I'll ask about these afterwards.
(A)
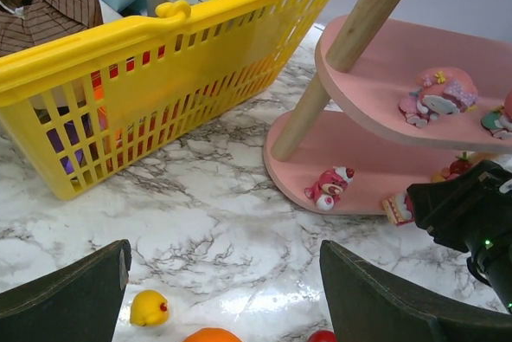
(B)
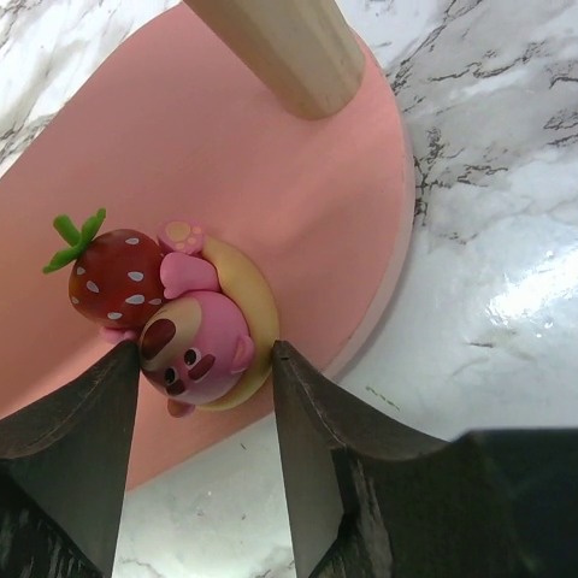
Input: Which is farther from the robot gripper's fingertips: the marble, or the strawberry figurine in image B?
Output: The marble
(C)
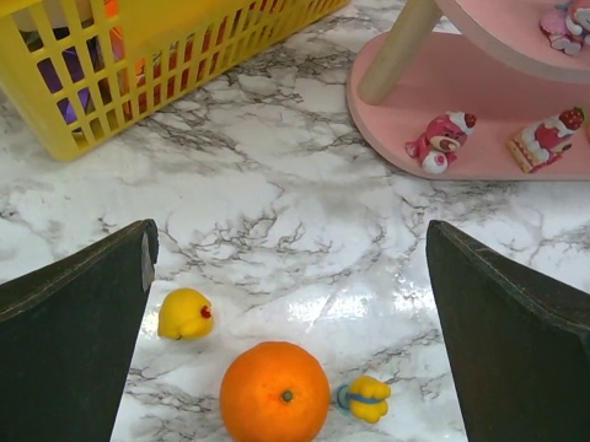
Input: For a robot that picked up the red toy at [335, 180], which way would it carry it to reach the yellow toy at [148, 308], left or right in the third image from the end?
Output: Left
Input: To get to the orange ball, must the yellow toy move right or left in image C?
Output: Right
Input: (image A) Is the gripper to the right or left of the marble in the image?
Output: Right
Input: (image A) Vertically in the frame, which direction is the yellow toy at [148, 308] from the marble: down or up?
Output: Down
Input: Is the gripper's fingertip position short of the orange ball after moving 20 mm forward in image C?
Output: No
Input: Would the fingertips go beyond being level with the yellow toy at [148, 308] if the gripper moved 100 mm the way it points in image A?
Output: Yes
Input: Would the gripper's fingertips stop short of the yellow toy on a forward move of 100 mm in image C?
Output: No
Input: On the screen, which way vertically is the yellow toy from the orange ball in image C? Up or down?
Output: Up
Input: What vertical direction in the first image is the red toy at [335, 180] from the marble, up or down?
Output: Up
